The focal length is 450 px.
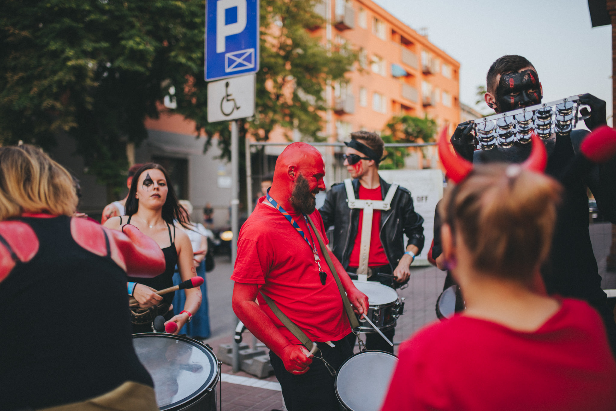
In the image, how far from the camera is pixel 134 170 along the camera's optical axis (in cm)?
458

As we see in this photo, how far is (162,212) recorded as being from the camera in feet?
11.1

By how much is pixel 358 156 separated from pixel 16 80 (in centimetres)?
1174

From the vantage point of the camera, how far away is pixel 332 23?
1973 centimetres

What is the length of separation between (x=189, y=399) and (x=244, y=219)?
11222 millimetres

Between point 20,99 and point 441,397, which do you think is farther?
point 20,99

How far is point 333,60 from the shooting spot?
18.5 meters

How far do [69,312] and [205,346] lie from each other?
0.88m

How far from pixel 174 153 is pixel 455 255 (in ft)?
68.9

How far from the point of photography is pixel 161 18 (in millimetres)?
13102

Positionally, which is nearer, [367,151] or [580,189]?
[580,189]

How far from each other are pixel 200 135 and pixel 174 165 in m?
5.53

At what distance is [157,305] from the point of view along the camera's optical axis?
262cm

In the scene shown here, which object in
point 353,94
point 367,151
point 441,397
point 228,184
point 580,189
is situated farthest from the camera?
point 353,94

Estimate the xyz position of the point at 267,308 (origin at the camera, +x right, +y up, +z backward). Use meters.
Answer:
(-0.21, -0.54, -2.33)

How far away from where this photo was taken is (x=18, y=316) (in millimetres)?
1253

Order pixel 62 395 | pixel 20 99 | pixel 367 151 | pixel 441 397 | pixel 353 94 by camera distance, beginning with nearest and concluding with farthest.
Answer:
pixel 441 397
pixel 62 395
pixel 367 151
pixel 20 99
pixel 353 94

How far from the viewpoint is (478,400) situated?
0.88 metres

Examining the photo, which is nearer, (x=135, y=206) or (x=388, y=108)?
(x=135, y=206)

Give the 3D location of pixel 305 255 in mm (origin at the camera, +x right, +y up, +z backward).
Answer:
(-13, -262, -2354)

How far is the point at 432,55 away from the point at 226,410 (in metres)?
45.9

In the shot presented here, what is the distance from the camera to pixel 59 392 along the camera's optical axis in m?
1.27

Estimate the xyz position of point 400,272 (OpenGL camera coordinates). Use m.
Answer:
(0.71, -0.52, -3.45)
